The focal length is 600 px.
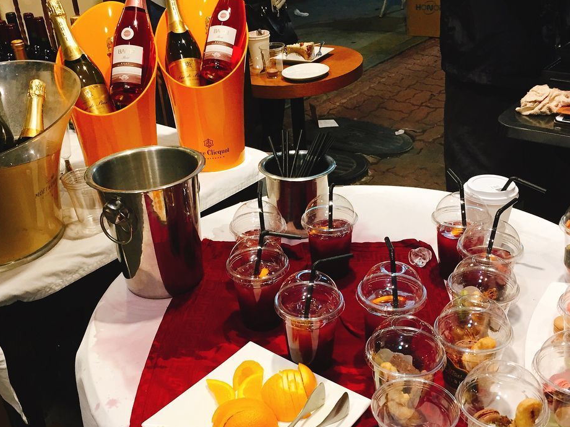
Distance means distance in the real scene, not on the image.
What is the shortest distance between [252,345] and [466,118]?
179cm

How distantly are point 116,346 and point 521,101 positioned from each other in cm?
158

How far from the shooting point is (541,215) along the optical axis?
8.00 feet

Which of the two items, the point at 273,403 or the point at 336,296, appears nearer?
the point at 273,403

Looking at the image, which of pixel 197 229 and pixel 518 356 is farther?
pixel 197 229

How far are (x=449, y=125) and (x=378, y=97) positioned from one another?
2.76 metres

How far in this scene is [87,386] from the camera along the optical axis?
1116 millimetres

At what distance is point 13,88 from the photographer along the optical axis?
170cm

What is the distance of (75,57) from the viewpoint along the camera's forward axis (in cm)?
172

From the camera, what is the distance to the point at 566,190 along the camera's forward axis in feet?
7.59

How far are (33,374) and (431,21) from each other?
241 inches

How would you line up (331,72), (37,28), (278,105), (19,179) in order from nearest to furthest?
(19,179), (37,28), (331,72), (278,105)

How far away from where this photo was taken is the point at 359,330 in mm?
1185

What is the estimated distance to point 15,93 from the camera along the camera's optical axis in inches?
66.7

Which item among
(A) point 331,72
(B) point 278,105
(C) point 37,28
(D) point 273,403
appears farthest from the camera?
(B) point 278,105

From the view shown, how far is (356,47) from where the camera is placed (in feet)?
21.6

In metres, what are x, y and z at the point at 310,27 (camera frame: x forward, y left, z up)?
(7.43, -0.31, 2.26)

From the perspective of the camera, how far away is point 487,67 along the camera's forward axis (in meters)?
2.40

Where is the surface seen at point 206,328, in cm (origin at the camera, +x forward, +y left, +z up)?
(124, 16, -24)

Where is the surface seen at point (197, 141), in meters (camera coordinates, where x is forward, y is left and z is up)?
(1.76, 0.26, 0.21)

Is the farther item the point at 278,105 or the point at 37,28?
the point at 278,105

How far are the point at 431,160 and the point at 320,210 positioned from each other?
3009 millimetres

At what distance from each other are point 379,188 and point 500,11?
39.8 inches
